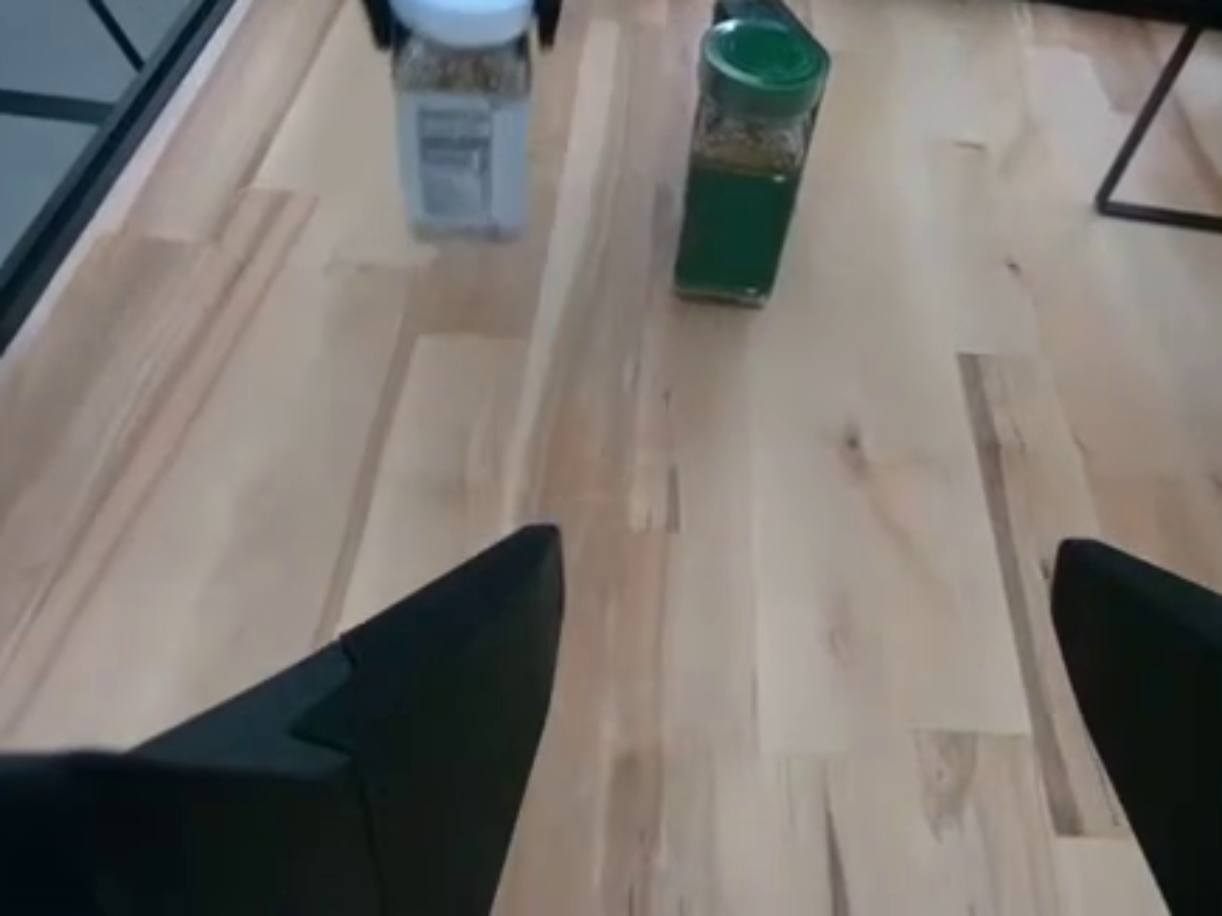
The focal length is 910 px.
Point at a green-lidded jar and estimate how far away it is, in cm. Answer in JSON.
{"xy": [748, 150], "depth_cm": 32.7}
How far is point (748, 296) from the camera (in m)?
0.386
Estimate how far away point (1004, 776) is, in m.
0.284
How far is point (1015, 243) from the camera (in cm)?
44.9
